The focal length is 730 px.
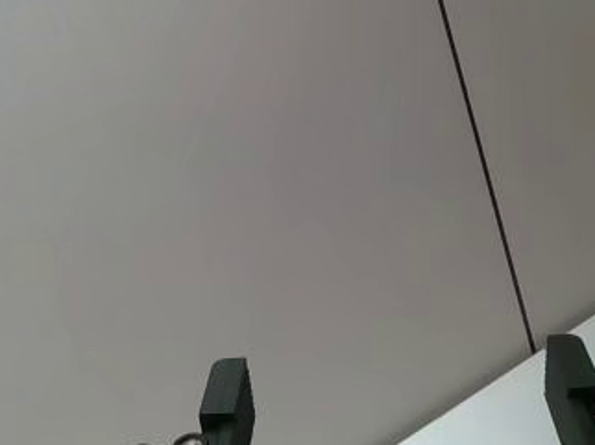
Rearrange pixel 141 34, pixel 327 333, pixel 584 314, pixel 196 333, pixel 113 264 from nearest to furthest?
pixel 141 34, pixel 113 264, pixel 196 333, pixel 327 333, pixel 584 314

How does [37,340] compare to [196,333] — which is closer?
[37,340]

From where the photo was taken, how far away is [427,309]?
564mm

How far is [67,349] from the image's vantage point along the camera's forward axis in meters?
0.466

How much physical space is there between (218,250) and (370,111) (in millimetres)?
139

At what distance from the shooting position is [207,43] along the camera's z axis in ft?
1.472

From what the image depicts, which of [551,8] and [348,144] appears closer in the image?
[348,144]

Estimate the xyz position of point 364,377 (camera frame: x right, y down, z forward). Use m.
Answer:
(0.051, 0.114, 0.556)

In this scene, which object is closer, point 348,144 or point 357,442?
point 348,144

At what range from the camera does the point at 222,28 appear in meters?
0.450

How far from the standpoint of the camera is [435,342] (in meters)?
0.575

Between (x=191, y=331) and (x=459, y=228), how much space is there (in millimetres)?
212

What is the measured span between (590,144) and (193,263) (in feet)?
1.112

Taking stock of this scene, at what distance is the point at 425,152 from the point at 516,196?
9.7 centimetres

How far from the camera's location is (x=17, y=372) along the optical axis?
18.01 inches

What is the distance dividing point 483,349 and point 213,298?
23.5cm

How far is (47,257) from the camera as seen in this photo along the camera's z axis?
447 mm

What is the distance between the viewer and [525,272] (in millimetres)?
594

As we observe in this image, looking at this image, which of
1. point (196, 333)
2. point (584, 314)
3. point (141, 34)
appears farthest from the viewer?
point (584, 314)

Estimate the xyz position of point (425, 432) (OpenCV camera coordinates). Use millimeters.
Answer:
(99, 159, 569)

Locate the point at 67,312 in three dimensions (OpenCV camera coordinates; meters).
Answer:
(-0.136, 0.052, 0.460)

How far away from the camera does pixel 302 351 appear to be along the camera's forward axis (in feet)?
1.740

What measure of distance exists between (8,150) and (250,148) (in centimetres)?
14.2
